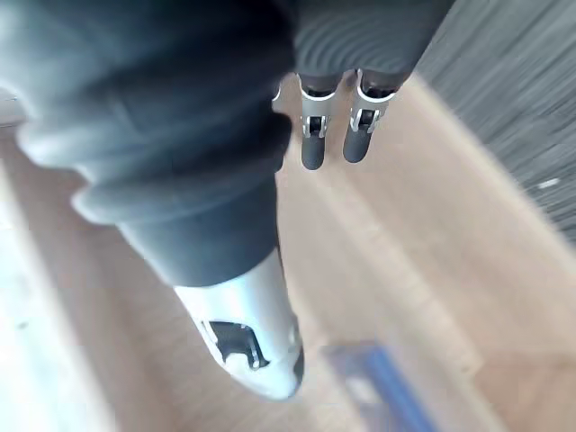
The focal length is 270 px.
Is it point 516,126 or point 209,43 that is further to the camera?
point 516,126

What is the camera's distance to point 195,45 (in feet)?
0.153

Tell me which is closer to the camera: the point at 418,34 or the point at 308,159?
the point at 418,34

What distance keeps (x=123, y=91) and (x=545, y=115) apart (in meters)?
0.747

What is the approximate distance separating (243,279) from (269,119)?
5.2 centimetres

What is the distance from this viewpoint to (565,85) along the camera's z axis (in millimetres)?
481

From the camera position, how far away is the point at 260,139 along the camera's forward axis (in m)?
0.067

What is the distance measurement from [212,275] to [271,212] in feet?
0.086

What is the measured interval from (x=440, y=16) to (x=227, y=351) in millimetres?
139

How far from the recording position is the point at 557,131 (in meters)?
0.517

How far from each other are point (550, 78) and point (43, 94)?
29.34 inches

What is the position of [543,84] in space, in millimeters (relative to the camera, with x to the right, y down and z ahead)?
(496, -268, 505)

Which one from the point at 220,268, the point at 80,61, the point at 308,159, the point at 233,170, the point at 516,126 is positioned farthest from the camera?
the point at 516,126

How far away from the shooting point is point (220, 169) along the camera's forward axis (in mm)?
59

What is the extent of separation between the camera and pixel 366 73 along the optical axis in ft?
0.337

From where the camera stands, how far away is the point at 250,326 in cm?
11.5

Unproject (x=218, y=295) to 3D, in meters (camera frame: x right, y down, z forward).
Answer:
(-0.021, 0.023, 0.091)

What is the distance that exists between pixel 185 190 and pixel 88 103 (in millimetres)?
20

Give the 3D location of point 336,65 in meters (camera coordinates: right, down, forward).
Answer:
(0.014, -0.041, 0.070)

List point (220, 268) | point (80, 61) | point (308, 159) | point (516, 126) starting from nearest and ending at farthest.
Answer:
point (80, 61) → point (220, 268) → point (308, 159) → point (516, 126)

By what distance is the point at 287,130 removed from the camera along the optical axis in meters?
0.074

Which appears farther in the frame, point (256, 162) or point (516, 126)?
point (516, 126)

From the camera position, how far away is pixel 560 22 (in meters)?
0.448
